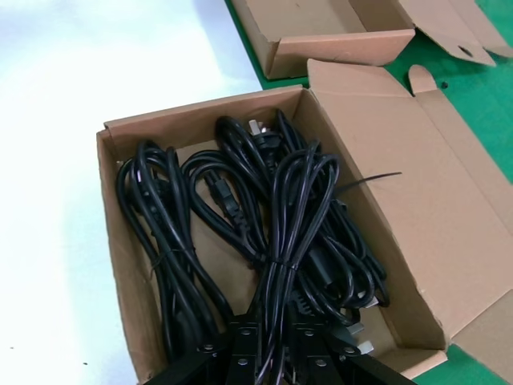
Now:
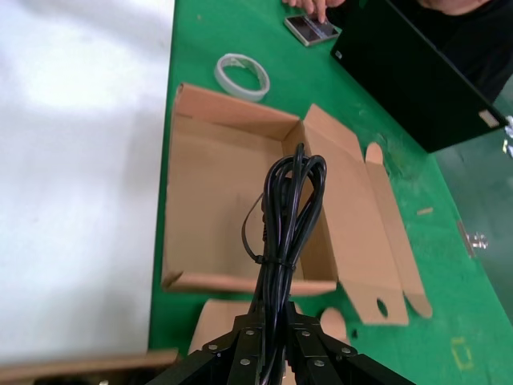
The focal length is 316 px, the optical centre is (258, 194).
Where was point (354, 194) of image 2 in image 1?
out of view
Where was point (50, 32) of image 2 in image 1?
out of view
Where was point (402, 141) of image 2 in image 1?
out of view
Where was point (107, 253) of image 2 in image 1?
[214, 65]
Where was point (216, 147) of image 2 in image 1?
out of view
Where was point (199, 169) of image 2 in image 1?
out of view
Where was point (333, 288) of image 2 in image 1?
[413, 34]
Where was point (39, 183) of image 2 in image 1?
[140, 31]
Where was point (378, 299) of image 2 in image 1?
[460, 46]
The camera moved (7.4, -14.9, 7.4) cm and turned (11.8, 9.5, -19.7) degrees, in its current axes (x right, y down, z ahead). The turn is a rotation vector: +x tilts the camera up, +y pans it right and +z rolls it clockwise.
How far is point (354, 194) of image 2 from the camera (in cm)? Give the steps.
Same point in image 1: out of view, so can't triangulate
Depth by eye ≈ 47.5 cm
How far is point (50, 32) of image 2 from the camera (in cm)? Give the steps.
Same point in image 1: out of view, so can't triangulate
Depth by eye ≈ 38.8 cm
